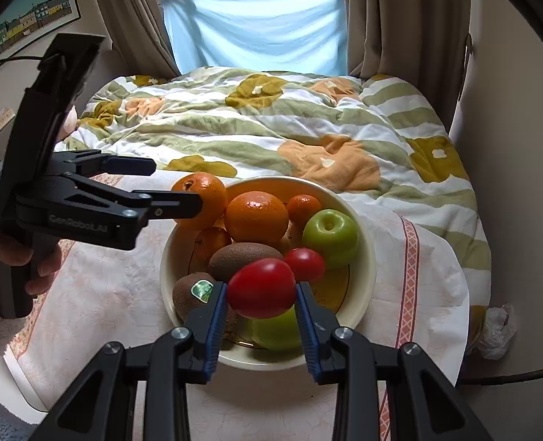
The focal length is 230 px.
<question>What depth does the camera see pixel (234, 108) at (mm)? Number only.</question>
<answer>800</answer>
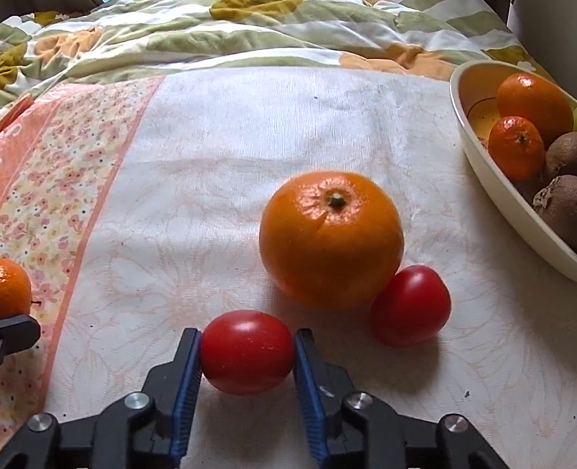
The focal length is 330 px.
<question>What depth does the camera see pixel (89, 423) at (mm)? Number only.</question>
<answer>62</answer>
